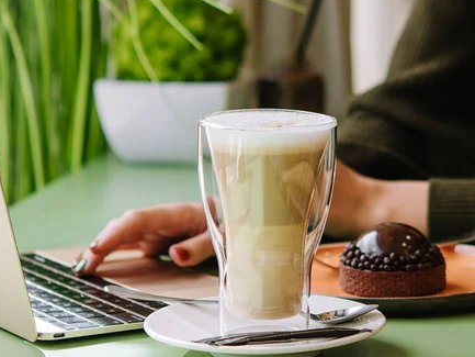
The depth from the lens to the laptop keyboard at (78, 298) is 94.8 centimeters.
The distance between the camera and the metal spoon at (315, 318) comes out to 85.4 centimeters.
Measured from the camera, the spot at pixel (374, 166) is 141.2 centimeters away.
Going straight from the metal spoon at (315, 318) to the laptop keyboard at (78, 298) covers 17.7 centimeters.
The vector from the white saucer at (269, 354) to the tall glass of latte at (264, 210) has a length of 8.7 centimeters.
